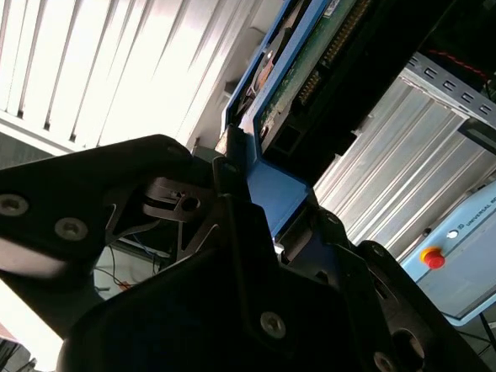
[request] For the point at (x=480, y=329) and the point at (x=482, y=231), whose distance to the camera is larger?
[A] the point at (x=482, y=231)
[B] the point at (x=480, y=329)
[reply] [B] the point at (x=480, y=329)
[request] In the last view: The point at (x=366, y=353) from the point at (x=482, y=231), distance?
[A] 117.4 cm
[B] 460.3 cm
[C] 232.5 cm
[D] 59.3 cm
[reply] [D] 59.3 cm
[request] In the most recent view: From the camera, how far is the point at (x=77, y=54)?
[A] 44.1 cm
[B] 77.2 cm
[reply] [A] 44.1 cm
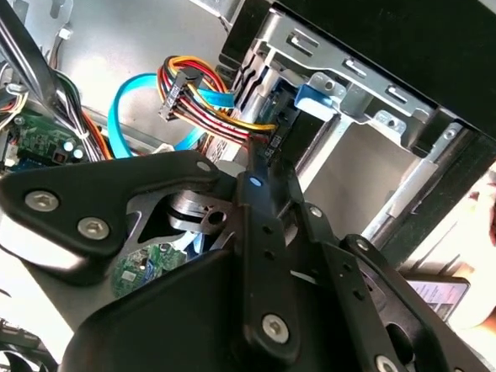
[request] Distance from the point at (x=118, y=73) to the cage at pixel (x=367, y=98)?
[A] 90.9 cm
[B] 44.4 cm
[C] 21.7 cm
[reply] [C] 21.7 cm
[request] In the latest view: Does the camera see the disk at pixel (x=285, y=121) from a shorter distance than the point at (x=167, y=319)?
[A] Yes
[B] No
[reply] [B] No
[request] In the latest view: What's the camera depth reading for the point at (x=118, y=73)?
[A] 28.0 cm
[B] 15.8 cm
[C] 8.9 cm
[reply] [A] 28.0 cm
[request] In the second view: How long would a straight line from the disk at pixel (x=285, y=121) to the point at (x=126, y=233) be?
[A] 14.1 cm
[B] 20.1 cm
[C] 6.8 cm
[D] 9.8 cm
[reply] [D] 9.8 cm
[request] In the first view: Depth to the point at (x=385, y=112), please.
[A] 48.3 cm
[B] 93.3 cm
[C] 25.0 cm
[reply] [A] 48.3 cm
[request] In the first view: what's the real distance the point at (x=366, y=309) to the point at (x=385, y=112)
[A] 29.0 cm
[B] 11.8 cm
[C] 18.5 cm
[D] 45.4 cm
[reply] [D] 45.4 cm
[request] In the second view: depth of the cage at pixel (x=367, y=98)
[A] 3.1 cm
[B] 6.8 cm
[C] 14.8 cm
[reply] [C] 14.8 cm
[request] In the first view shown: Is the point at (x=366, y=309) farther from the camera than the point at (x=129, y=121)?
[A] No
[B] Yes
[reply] [A] No
